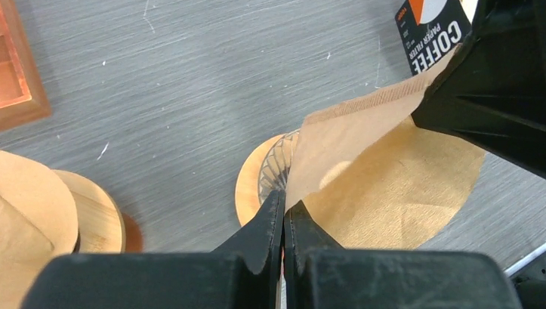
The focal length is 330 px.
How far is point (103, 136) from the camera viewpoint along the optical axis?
418 millimetres

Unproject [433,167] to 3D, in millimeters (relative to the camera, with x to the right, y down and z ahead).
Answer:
(84, 7, 167)

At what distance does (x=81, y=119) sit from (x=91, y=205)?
0.204 meters

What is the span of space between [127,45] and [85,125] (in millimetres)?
125

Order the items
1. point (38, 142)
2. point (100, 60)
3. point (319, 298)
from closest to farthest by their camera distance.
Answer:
point (319, 298) < point (38, 142) < point (100, 60)

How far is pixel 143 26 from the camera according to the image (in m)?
0.470

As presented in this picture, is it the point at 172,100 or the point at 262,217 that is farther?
the point at 172,100

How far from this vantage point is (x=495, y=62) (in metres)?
0.113

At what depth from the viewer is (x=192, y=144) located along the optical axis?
43.2cm

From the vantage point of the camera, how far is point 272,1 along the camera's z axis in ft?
1.685

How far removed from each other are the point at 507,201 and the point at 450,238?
0.121 metres

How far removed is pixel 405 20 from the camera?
51.2 centimetres

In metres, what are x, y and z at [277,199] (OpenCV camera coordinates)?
(0.002, 0.018, 0.130)

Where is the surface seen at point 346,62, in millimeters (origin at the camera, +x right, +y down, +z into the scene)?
(114, -142, 502)

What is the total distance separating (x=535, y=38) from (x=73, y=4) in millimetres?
539

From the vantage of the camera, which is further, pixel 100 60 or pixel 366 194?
pixel 100 60

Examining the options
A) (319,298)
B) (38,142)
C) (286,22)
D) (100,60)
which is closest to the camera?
(319,298)

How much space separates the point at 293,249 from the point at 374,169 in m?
0.098

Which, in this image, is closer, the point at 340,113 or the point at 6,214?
the point at 340,113

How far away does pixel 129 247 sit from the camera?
0.386 meters

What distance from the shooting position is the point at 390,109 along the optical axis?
0.482 ft

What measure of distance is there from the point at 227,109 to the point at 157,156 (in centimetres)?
11.2

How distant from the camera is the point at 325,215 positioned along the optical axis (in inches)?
6.42
